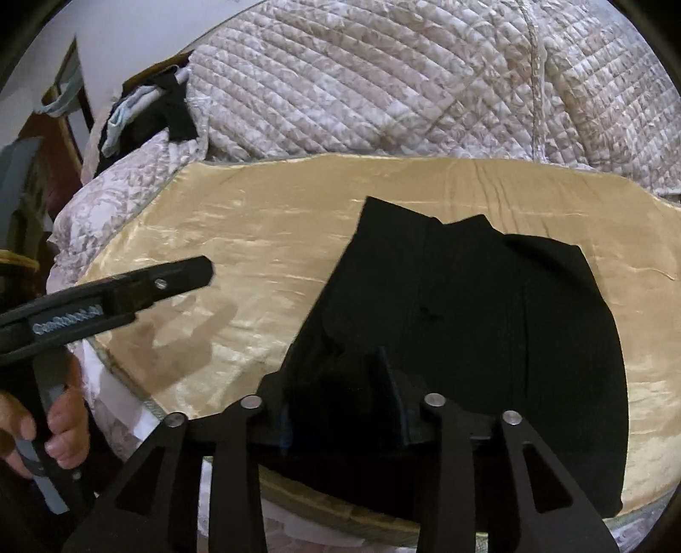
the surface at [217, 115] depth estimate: 0.501 metres
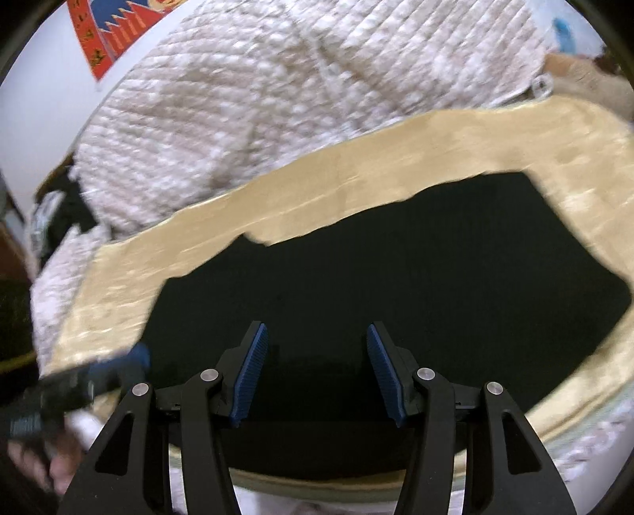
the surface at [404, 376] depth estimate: 0.075 metres
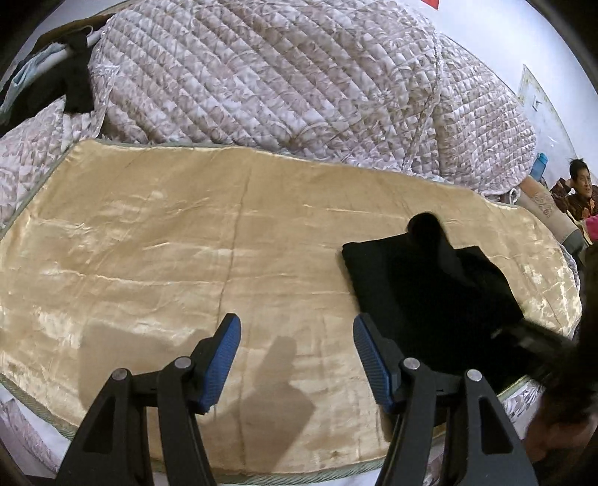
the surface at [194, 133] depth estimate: 0.398 metres
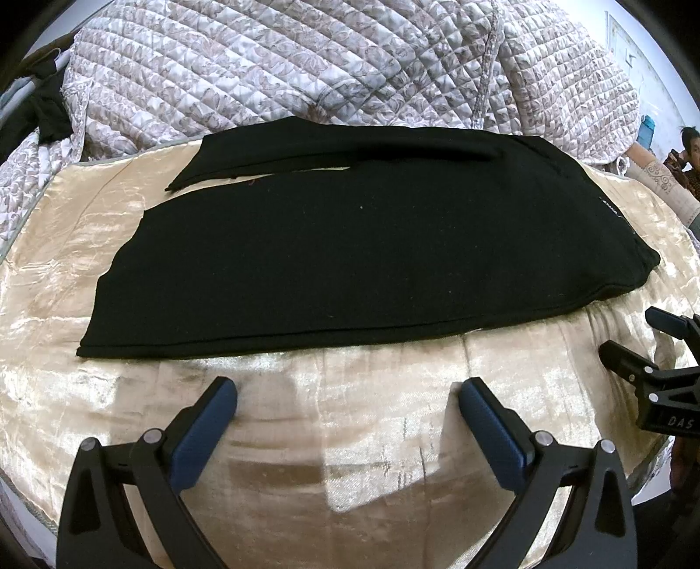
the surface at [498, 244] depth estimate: 0.152 metres
